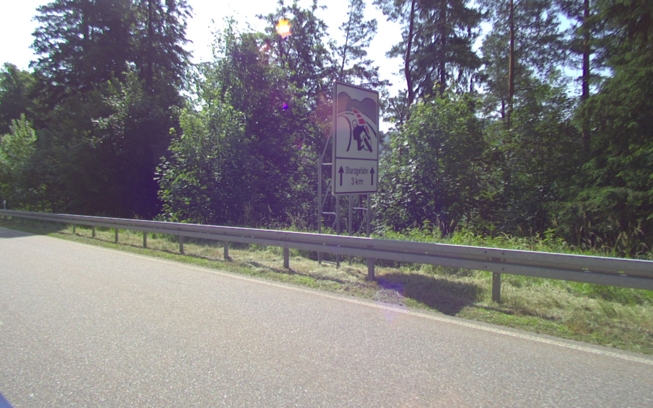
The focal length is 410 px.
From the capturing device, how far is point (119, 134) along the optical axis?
23.0m

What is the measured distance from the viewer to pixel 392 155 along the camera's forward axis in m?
61.0

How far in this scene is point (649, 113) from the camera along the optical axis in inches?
465

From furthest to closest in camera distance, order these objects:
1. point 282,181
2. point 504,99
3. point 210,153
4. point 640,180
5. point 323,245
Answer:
point 504,99 → point 282,181 → point 210,153 → point 640,180 → point 323,245

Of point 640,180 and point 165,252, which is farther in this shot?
point 640,180

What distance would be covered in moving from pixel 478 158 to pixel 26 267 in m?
13.3

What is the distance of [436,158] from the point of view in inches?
562

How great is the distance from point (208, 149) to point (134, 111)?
38.7ft

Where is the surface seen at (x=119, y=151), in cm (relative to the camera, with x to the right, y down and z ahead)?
(-1342, -330, 2597)

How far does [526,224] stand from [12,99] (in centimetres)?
7264

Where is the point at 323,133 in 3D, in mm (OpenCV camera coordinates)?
(-300, -7033, 41561)

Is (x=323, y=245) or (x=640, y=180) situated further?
(x=640, y=180)

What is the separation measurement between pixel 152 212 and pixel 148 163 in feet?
15.7

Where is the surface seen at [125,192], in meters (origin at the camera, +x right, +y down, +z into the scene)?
(-11.90, -0.68, 23.91)

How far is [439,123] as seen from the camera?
13.7 m

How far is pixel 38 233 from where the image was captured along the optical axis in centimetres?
1692

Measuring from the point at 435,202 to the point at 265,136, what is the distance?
36.7 feet

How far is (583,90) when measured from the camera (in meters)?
23.9

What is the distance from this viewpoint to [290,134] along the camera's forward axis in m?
22.5

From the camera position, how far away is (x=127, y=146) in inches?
908

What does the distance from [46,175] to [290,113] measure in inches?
692

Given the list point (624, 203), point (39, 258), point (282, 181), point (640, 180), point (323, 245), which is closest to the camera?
point (323, 245)

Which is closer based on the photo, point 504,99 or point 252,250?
point 252,250
